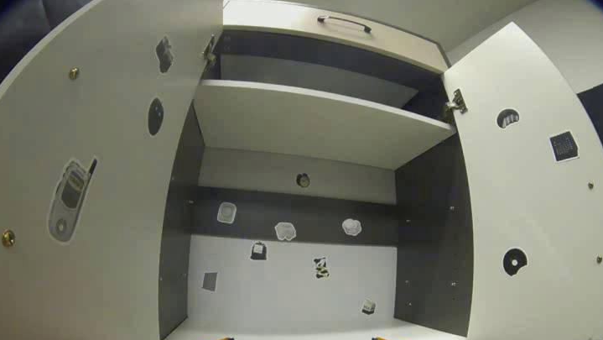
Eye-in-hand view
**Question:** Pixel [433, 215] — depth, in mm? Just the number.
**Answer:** 481

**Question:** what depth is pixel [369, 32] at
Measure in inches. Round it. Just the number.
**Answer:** 19

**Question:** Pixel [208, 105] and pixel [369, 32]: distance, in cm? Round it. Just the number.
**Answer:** 37

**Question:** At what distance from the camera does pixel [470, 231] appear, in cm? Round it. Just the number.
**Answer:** 37

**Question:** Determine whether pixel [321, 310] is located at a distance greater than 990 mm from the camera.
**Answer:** nope

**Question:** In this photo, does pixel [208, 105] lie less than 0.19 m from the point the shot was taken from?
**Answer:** nope

